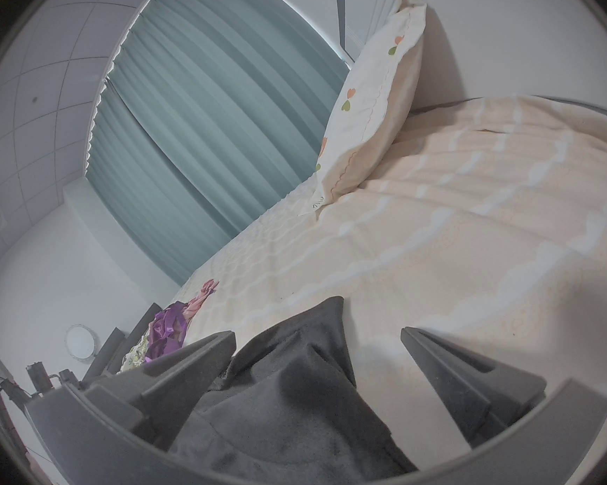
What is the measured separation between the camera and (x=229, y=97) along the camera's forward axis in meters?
1.042

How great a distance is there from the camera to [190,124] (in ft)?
3.833

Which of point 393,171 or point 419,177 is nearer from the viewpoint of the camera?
point 419,177

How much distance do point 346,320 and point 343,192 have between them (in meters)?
0.237

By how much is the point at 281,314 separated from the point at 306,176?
1.269 m

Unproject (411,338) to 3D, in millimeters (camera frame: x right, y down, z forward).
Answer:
(53, 47, 73)

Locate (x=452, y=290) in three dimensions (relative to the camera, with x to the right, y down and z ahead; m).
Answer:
(0.086, 0.028, 0.083)

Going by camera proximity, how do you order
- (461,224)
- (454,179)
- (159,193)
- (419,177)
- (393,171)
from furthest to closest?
(159,193), (393,171), (419,177), (454,179), (461,224)

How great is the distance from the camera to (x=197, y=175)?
142.6 centimetres

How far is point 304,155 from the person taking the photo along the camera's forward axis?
4.049 feet

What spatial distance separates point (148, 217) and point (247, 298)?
2.259 m

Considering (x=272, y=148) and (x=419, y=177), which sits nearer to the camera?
(x=419, y=177)

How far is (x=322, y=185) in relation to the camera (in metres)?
0.308

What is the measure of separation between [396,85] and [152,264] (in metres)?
3.141

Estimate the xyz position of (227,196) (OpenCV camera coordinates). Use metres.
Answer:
(-0.666, -0.398, 1.498)

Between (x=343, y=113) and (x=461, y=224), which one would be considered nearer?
(x=461, y=224)

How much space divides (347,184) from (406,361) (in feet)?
0.912

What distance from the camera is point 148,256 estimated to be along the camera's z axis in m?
2.134

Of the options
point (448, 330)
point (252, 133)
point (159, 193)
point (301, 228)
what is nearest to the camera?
point (448, 330)

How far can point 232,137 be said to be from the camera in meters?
1.217

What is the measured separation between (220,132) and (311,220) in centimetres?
134.7

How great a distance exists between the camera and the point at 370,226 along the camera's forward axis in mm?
188

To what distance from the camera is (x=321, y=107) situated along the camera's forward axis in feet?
3.417
